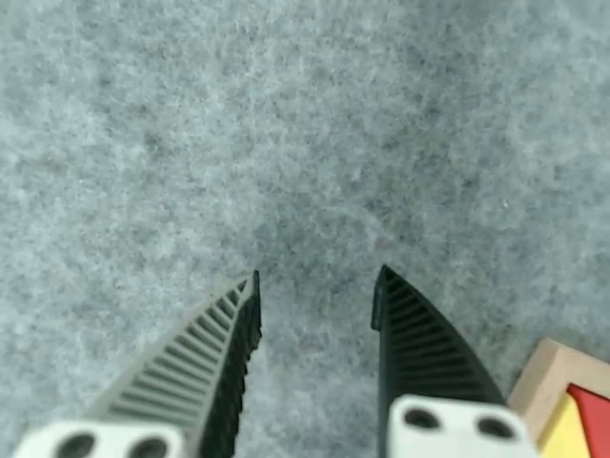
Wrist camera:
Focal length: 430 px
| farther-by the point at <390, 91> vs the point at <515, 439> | 5.5 cm. |
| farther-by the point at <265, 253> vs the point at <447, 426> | 5.8 cm. |
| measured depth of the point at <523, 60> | 13.2 cm. |
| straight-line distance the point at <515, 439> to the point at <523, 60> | 10.9 cm. |
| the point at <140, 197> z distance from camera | 12.4 cm. |
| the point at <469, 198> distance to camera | 13.7 cm. |
